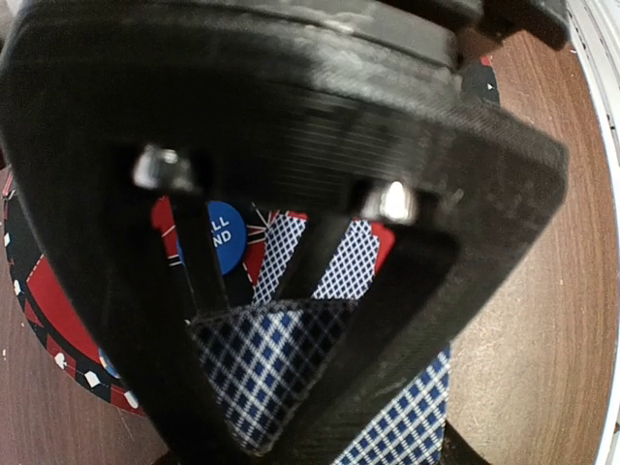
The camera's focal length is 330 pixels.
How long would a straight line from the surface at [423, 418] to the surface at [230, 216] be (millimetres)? Approximately 164 millimetres
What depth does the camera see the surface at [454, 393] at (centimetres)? Approximately 16.5 centimetres
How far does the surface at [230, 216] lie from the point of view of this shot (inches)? Approximately 7.6 inches
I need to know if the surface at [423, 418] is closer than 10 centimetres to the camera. Yes
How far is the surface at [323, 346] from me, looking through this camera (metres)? Approximately 0.064 metres
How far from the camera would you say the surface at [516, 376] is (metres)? Approximately 0.161 metres
